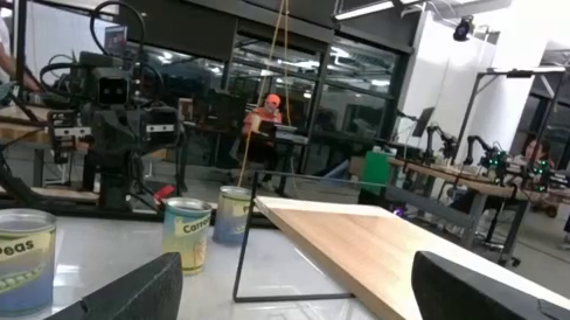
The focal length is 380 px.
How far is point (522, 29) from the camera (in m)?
4.294
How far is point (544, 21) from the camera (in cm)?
420.8
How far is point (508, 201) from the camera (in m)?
3.261
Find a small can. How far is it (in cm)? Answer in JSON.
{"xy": [18, 228], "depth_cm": 37.0}
